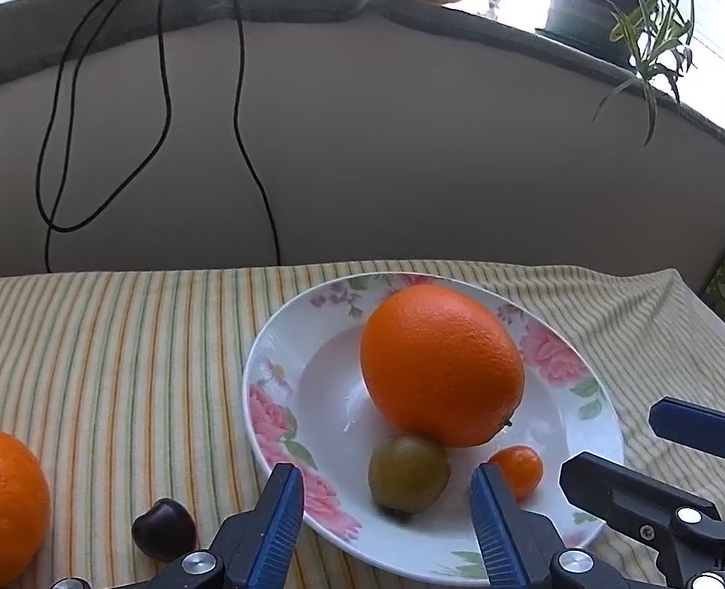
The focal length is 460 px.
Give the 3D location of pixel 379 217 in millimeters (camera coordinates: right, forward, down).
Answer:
(17, 479, -82)

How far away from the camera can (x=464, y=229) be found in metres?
0.514

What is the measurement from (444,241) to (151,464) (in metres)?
0.412

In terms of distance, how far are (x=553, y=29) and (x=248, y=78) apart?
0.384 metres

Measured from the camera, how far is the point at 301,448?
0.174m

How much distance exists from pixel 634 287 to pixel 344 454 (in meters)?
0.330

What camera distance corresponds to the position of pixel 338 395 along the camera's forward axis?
0.216 meters

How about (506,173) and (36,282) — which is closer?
(36,282)

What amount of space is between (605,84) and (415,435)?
0.468 metres

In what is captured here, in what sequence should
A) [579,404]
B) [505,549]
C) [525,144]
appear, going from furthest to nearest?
[525,144], [579,404], [505,549]

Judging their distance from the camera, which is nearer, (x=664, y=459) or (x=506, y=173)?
(x=664, y=459)

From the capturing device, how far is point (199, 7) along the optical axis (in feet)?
1.004

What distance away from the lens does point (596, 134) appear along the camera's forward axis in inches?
18.45

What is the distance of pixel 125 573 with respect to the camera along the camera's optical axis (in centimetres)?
13.5

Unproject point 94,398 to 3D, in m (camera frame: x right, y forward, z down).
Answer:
(-0.135, 0.197, 0.047)

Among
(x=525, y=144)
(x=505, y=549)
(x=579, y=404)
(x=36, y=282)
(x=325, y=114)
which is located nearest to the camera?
(x=505, y=549)

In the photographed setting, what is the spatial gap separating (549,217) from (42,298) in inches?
20.80

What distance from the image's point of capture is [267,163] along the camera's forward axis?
1.355ft

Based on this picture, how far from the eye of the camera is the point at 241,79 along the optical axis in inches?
13.34

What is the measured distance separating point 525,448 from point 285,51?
1.157 ft

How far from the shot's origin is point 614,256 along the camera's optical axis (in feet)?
1.953

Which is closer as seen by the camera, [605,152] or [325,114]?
[325,114]

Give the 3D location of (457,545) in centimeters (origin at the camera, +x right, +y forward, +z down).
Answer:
(3.5, 14.9, 9.2)
